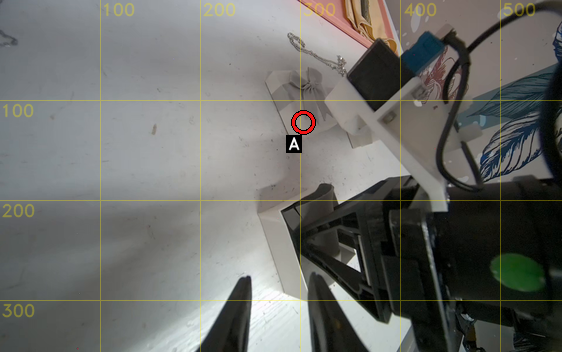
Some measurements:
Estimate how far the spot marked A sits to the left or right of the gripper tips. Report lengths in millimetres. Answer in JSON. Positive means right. {"right_mm": 26}
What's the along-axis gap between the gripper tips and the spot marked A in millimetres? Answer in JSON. {"result_mm": 153}
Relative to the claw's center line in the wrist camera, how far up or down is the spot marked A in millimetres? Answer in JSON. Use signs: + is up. {"up_mm": 36}
